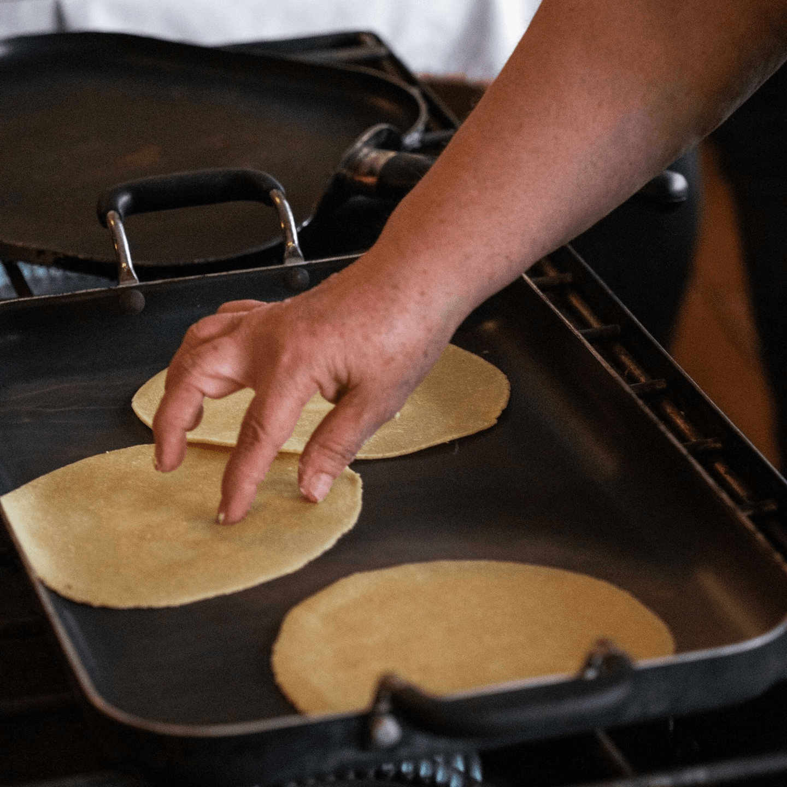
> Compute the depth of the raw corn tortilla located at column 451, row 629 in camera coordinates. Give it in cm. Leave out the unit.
66.2
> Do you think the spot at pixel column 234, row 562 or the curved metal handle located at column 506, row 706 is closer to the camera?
curved metal handle located at column 506, row 706
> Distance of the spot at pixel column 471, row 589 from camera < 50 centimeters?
Nope
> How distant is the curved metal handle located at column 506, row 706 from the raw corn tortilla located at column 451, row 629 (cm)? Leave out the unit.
12.0
